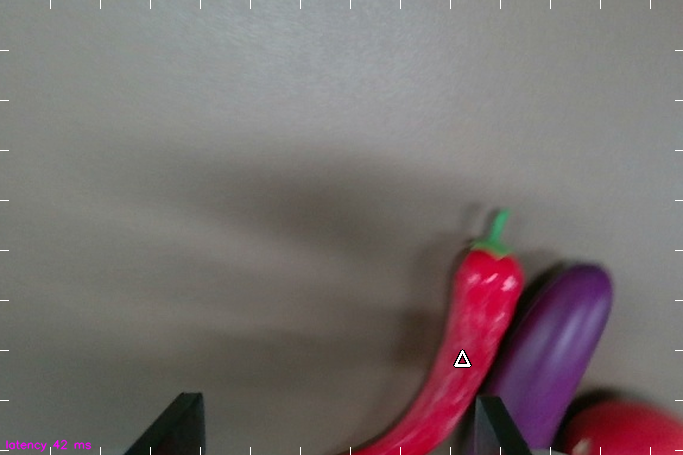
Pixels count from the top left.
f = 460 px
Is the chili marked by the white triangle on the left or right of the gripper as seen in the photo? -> right
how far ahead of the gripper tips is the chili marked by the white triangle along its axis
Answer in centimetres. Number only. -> 6
